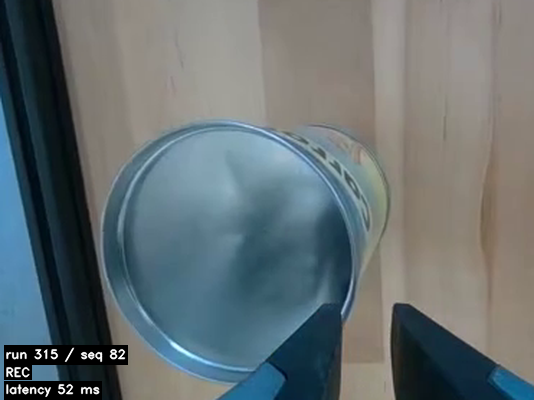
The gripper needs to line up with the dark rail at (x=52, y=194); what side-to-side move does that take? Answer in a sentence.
I'd say 5.5 in to the left.
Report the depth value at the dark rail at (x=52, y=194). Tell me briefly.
Roughly 8.7 in from the viewpoint.
